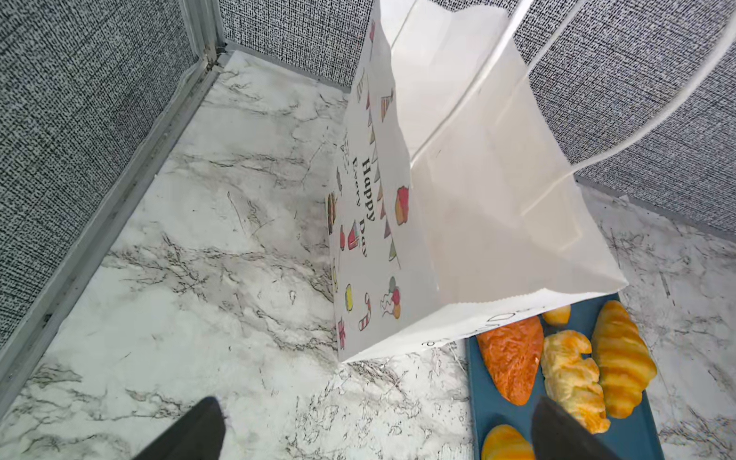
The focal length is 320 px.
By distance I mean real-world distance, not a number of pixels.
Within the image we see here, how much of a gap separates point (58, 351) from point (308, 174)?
1.060ft

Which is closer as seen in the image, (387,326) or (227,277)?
(387,326)

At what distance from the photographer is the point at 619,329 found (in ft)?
1.411

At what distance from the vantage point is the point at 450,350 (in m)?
0.406

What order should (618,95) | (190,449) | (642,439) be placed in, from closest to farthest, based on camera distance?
(190,449) < (642,439) < (618,95)

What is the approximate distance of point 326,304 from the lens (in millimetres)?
391

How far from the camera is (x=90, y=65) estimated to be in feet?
1.185

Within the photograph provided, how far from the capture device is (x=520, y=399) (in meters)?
0.372

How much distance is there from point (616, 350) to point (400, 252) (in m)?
0.422

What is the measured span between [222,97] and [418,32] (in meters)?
0.357

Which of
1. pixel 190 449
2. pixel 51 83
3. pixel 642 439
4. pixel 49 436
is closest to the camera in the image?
pixel 190 449

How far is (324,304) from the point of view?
0.391 m

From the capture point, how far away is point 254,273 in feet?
1.270

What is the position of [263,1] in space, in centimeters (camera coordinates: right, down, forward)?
(-16.1, -33.0, 49.4)

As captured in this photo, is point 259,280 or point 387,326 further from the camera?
point 259,280

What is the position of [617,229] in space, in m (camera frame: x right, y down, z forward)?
(0.456, -0.002, 0.567)

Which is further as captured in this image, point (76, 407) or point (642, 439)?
point (642, 439)

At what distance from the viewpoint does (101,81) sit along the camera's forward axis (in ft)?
1.254

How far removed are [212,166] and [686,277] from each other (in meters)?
0.818

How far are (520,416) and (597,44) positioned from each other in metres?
0.489

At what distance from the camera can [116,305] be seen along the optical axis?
34.1 cm

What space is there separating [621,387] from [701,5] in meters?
0.461

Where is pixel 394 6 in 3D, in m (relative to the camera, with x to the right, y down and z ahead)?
(0.018, -0.142, 0.215)
